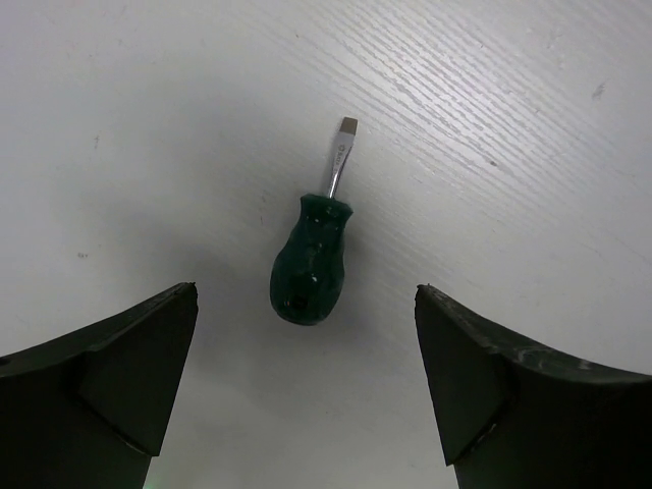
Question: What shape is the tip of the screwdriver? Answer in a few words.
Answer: Flat and straight-edged

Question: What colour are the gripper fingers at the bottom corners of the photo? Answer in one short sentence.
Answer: The gripper fingers are black.

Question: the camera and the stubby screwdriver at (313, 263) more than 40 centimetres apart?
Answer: No.

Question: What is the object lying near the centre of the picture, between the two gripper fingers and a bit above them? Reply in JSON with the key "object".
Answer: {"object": "screwdriver"}

